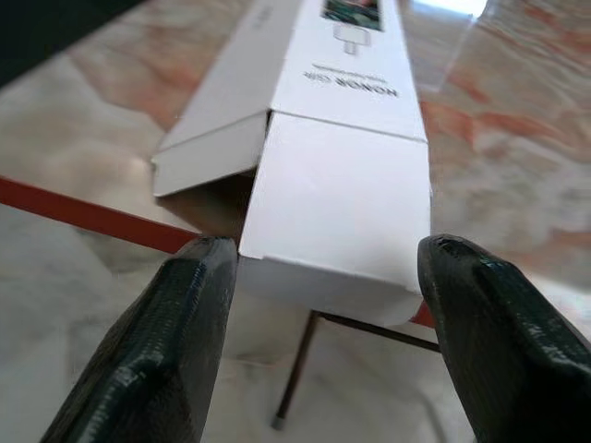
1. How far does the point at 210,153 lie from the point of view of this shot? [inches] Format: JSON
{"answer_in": 5.8}
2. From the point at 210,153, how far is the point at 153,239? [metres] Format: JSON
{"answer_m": 0.040}
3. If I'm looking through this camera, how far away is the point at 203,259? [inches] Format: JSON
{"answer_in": 3.1}
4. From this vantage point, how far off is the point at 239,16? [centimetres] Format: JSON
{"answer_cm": 29.2}
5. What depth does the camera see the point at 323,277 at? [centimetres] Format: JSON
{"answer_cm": 10.8}
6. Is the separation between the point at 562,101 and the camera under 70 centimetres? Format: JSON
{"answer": true}
